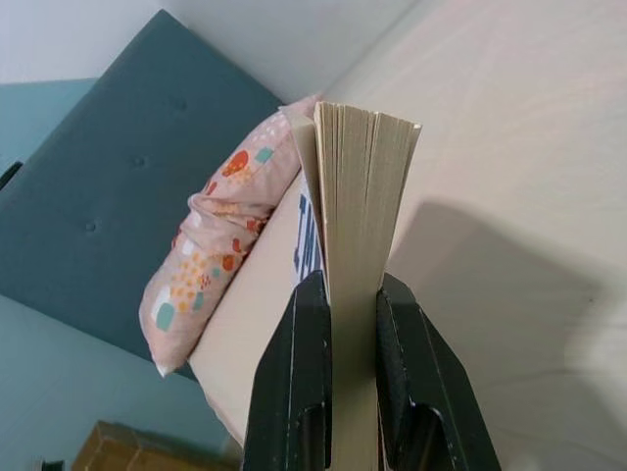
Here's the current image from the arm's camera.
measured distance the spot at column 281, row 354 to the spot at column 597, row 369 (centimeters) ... 10
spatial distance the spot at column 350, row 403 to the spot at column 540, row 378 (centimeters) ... 8
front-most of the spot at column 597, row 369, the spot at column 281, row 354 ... spot at column 281, row 354
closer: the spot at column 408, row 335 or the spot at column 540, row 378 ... spot at column 408, row 335
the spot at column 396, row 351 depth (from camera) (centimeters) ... 7
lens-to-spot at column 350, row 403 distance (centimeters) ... 9
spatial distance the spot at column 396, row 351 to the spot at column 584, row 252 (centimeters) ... 11
